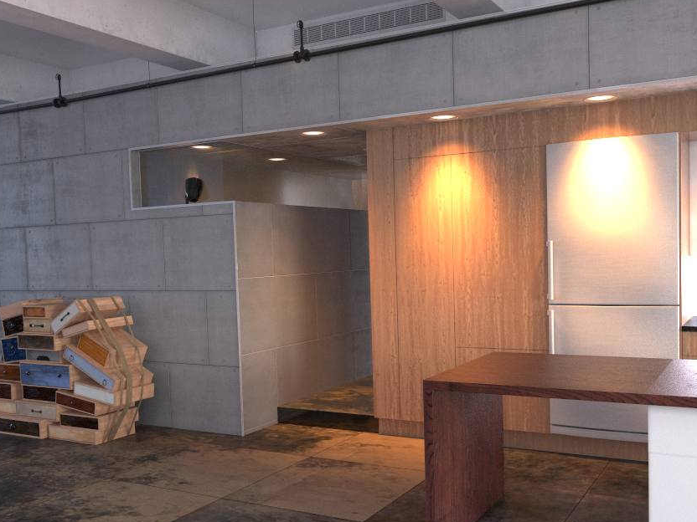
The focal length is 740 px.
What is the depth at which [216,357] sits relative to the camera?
687 centimetres

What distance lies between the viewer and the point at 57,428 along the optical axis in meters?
6.86

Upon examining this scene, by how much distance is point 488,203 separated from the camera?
6024 mm

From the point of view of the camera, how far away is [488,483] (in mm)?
4611

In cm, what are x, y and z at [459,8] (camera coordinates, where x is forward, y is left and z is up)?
(568, -84, 191)

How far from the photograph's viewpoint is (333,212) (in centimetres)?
821

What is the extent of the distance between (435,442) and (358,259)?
16.0 feet

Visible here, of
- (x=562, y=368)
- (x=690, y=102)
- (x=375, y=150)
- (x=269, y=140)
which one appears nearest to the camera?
(x=562, y=368)

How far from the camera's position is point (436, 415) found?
3925mm

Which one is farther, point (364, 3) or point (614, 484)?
point (364, 3)

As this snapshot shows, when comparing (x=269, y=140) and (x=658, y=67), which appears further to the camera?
(x=269, y=140)

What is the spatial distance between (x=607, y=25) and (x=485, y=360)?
2461mm

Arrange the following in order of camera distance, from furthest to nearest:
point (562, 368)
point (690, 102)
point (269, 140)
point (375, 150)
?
point (269, 140), point (375, 150), point (690, 102), point (562, 368)

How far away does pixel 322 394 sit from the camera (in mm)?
7764

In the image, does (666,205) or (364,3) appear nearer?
(666,205)

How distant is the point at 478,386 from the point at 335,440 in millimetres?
2976

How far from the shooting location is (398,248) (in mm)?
6445

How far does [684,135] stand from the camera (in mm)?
5420

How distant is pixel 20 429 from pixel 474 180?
4.81m

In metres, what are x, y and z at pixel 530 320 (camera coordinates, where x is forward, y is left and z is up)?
(5.87, -1.45, -0.48)

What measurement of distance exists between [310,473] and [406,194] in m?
2.47

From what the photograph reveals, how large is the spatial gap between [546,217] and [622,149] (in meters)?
0.75

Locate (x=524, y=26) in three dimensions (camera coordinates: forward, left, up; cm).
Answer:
(535, -125, 168)
